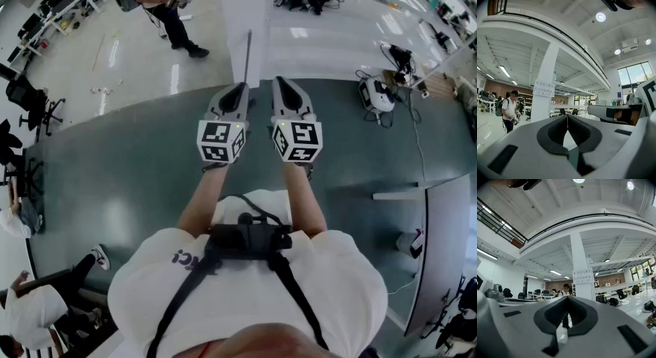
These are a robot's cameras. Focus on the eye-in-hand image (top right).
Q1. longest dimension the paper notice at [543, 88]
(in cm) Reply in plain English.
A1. The actual length of the paper notice at [543, 88] is close to 28.7 cm.

